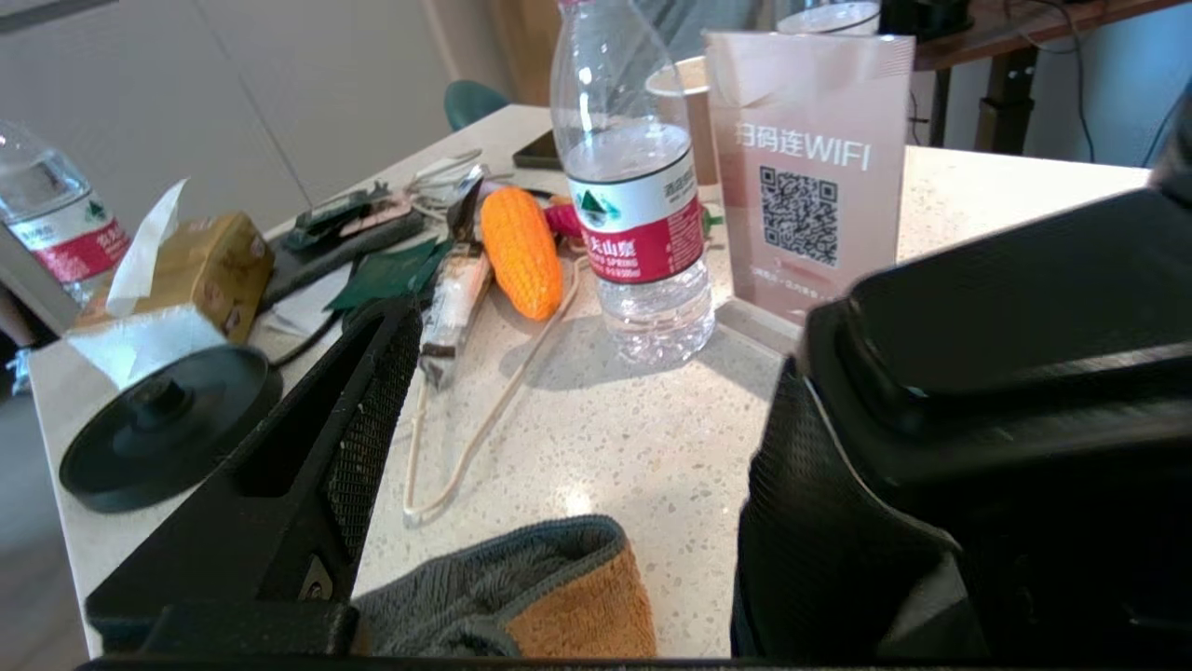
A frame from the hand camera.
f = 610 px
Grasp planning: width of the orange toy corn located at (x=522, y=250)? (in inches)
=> 1.8 inches.
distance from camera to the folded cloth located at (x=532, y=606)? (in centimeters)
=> 20.8 centimeters.
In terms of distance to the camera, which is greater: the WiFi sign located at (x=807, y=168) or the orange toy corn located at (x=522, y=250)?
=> The orange toy corn.
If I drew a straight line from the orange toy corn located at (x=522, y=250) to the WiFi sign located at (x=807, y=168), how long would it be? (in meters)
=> 0.200 meters.
